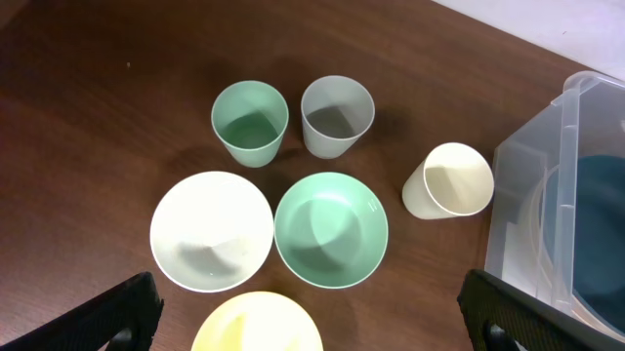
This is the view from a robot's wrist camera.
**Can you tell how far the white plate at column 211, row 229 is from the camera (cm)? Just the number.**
35.1

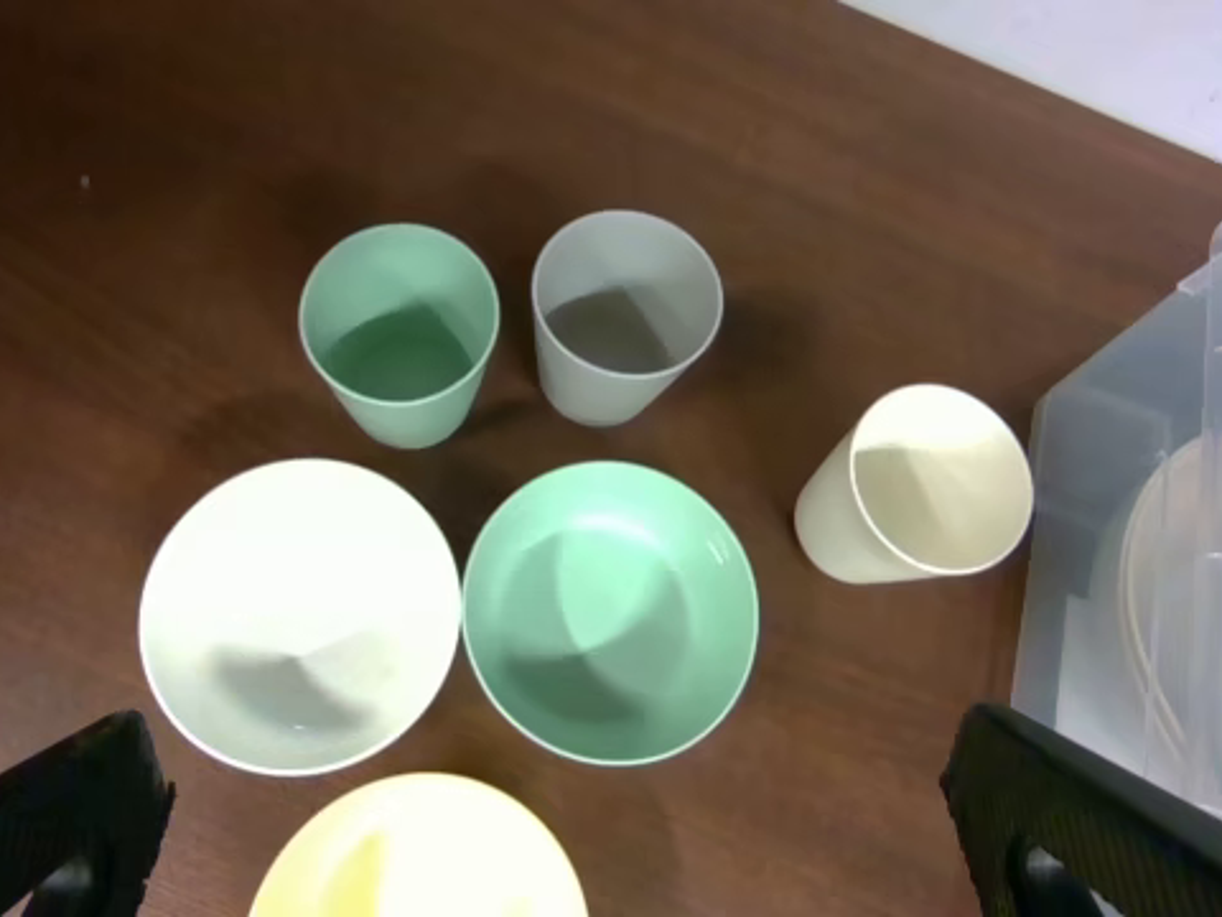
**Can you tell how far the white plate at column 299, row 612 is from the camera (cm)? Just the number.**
35.3

